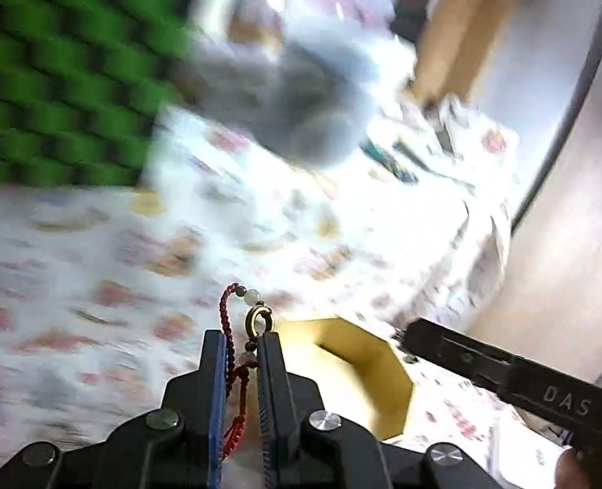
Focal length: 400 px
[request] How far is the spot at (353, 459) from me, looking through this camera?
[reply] 68 mm
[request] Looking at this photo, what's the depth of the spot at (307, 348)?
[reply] 328 mm
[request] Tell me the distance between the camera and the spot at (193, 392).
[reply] 88 mm
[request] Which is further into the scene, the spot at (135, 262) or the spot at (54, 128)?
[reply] the spot at (135, 262)
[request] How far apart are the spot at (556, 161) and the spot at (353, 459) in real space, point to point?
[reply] 450 mm
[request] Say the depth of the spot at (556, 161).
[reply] 386 mm
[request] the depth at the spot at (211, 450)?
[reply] 72 mm
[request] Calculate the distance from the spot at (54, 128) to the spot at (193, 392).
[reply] 112 mm
